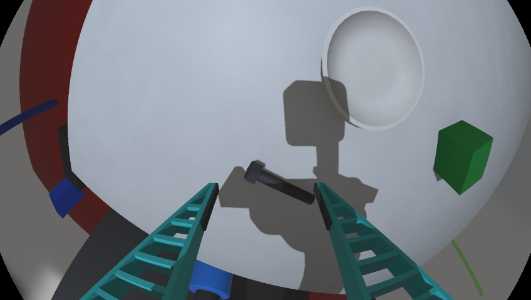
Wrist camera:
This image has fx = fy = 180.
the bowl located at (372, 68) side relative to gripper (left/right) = right
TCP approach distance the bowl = 3.3 cm
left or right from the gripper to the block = right
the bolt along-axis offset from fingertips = 3.1 cm
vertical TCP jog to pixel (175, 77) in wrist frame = 6.3 cm up
